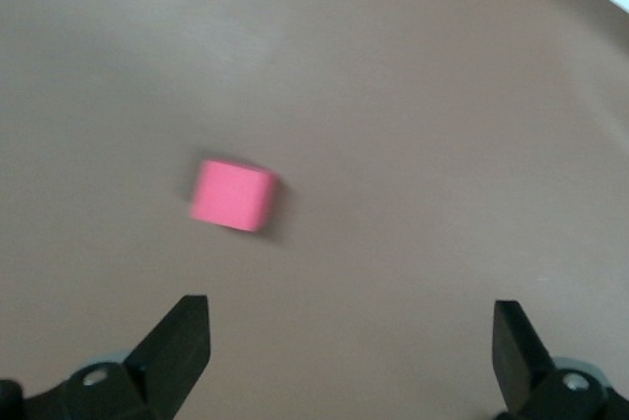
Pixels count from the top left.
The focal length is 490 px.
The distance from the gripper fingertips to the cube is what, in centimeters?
33.8 cm.
